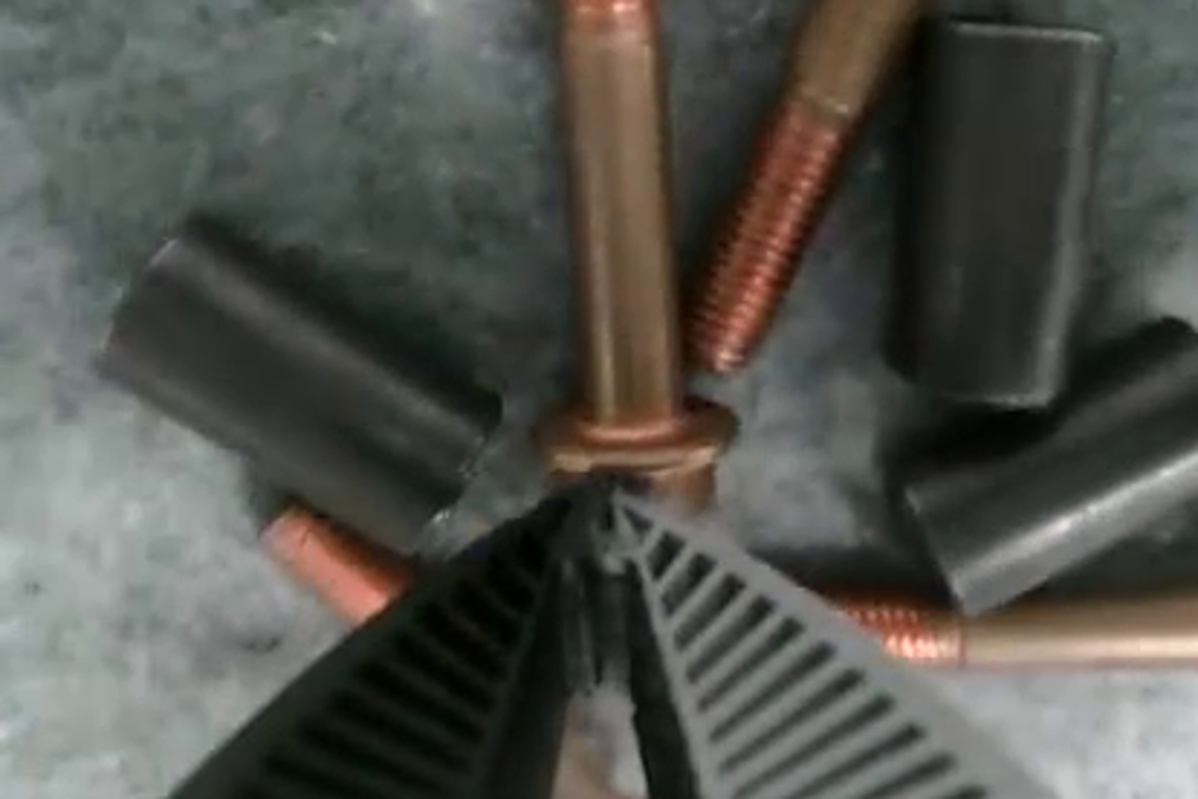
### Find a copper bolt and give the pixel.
(612, 128)

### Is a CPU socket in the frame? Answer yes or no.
No.

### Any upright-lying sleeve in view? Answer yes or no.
Yes.

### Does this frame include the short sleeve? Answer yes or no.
Yes.

